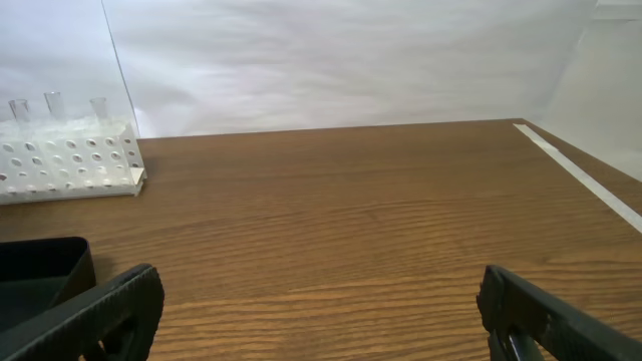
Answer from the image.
> Could you work out the distance between the pale strip located at <582, 175> and the rack located at <65, 160>? [cm]
about 72.8 centimetres
> Distance of the pale strip located at <582, 175> from the lens? [cm]
about 50.5 centimetres
> Which is closer to the camera if you compare the rack located at <65, 160> and the surface at <600, 91>?
the rack located at <65, 160>
> which one is more distant the surface at <420, 99> or the surface at <20, 128>
the surface at <420, 99>
> Work out how far the surface at <158, 71> is from the camera's viewpoint. [cm]
about 53.9 centimetres
> Work out how far the surface at <600, 91> is from the surface at <158, 71>. [cm]
about 79.3 centimetres
> What's the range from the camera to the surface at <0, 227>? [cm]
about 38.0 centimetres
